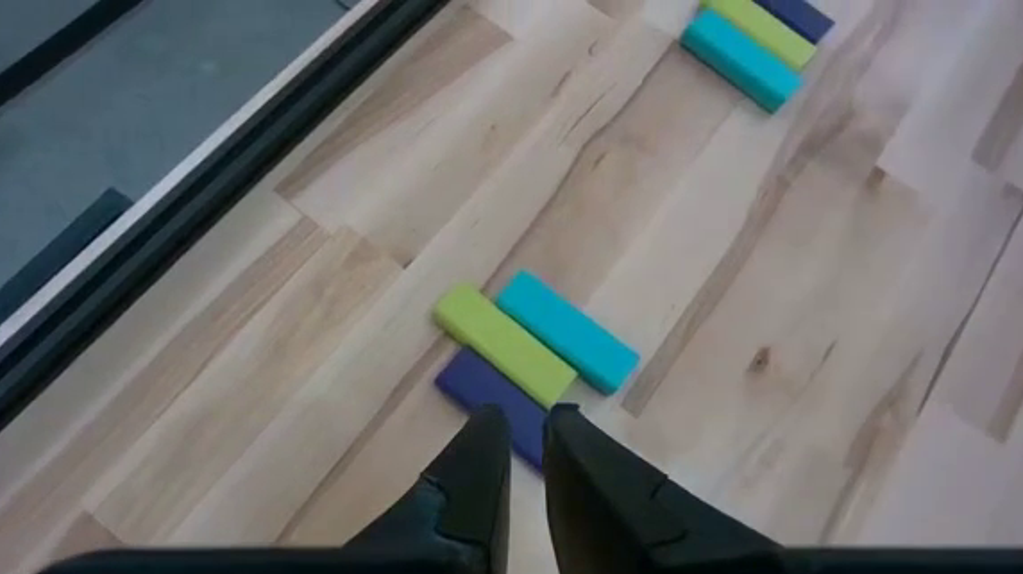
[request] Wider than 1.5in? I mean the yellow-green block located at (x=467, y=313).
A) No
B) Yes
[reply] A
